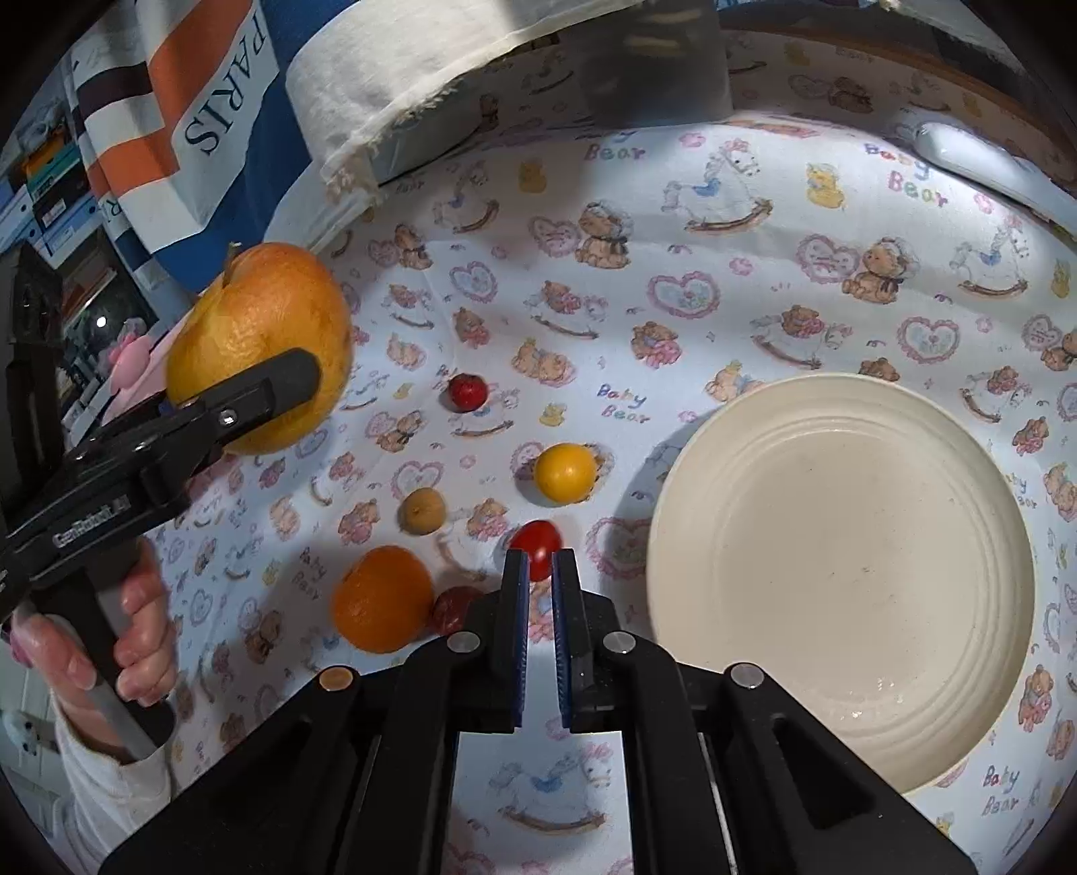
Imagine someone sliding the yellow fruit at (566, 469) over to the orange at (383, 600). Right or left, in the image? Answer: left
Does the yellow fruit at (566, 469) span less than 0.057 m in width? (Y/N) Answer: Y.
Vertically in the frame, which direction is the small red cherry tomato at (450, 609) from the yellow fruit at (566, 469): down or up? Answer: down
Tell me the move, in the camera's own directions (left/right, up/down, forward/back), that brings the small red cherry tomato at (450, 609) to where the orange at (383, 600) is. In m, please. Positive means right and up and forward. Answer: (-0.026, 0.006, -0.010)
